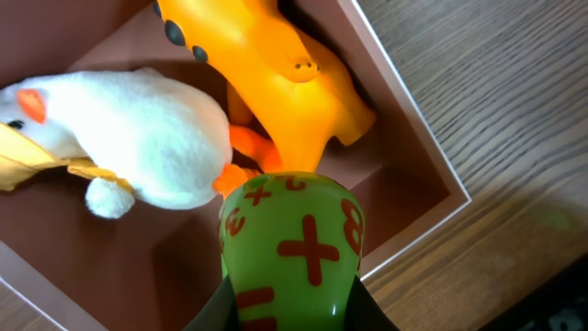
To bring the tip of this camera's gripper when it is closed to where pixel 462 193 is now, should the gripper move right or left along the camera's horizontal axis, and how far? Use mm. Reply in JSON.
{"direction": "right", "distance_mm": 84}

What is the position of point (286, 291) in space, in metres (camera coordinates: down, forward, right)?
(0.028, 0.066, -0.002)

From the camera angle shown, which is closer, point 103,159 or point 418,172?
point 103,159

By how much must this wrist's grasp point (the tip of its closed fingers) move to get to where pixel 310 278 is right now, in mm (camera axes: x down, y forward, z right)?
(-8, -28, 5)

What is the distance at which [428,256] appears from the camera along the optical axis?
0.859 feet

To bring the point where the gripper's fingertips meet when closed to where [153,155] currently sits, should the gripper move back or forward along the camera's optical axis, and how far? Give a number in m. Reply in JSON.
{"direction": "forward", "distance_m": 0.046}

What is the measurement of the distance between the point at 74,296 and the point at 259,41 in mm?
157

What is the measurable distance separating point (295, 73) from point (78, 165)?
0.424 feet

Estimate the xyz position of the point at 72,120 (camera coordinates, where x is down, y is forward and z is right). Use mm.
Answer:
(-23, 150, -113)

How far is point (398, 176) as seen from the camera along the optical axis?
0.212 metres

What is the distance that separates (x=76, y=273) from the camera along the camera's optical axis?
0.158m

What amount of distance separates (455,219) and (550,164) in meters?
0.094

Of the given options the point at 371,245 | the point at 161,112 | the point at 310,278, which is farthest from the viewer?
the point at 371,245

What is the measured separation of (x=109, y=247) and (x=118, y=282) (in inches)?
1.03

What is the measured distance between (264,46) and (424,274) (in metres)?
0.236

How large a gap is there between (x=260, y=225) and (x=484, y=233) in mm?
261

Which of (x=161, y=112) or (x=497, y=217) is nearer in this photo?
(x=161, y=112)

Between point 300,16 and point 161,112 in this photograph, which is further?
point 300,16

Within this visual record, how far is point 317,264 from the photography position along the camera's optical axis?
2.72 inches

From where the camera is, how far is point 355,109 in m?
0.162

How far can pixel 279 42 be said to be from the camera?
13.9 centimetres

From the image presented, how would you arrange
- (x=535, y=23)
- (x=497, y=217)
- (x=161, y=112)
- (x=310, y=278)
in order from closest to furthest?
(x=310, y=278)
(x=161, y=112)
(x=535, y=23)
(x=497, y=217)

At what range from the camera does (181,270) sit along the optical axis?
9.23 inches

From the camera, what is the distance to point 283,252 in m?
0.070

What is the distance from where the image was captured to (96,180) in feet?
0.475

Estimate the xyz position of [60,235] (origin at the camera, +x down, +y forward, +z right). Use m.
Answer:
(0.039, 0.164, -0.131)

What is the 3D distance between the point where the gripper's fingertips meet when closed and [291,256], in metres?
0.029
